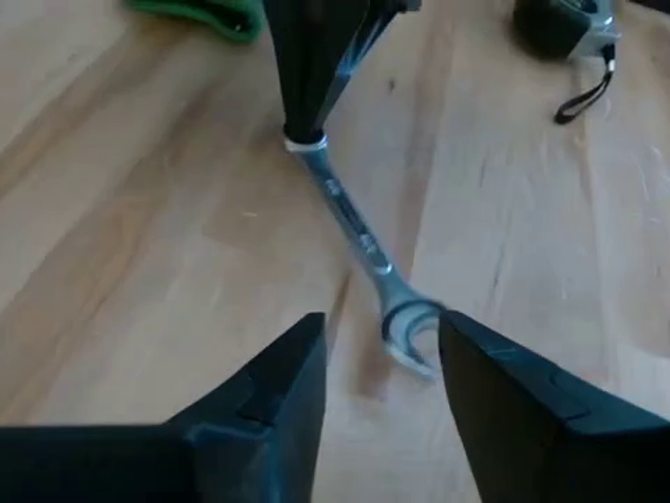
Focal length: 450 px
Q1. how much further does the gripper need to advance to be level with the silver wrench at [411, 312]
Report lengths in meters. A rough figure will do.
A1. 0.06 m

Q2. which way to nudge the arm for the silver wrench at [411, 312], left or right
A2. right

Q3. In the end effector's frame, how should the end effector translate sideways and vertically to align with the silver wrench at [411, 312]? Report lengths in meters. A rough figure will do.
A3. right 0.02 m / down 0.03 m

